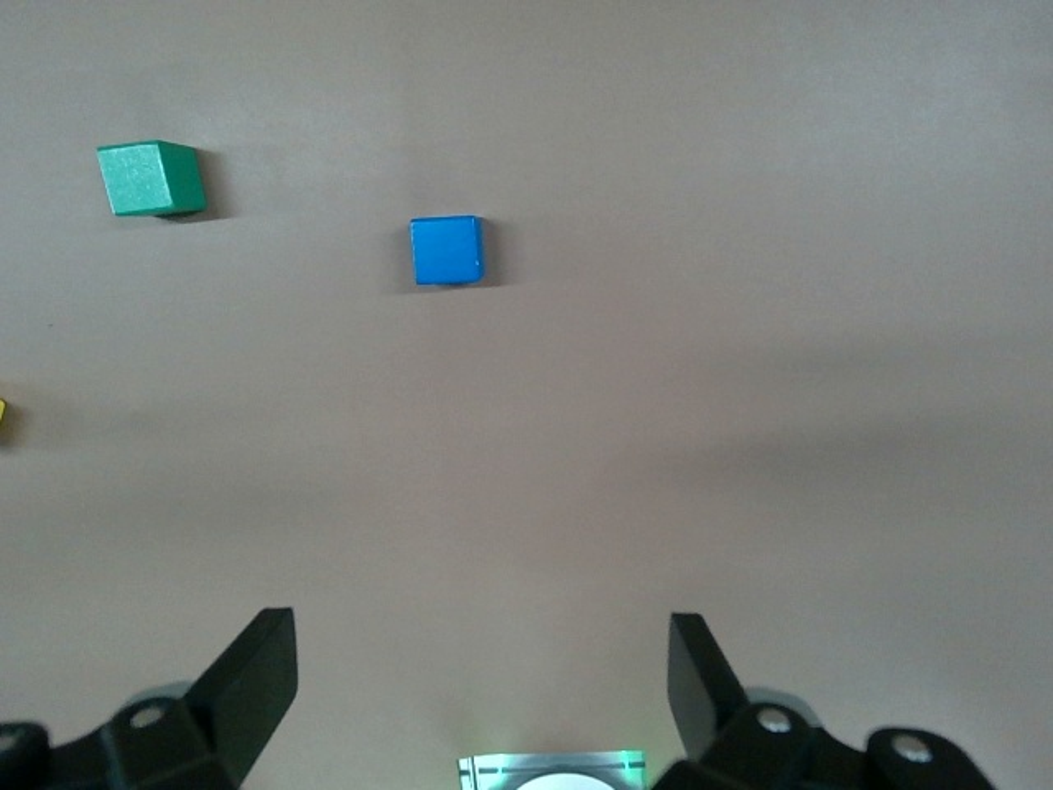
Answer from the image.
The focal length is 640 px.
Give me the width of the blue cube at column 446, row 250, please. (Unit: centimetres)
5.6 centimetres.
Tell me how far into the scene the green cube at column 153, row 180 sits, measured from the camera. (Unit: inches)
18.7 inches.
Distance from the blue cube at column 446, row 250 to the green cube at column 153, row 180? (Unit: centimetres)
22.6 centimetres.
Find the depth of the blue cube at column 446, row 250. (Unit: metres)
0.488 metres.
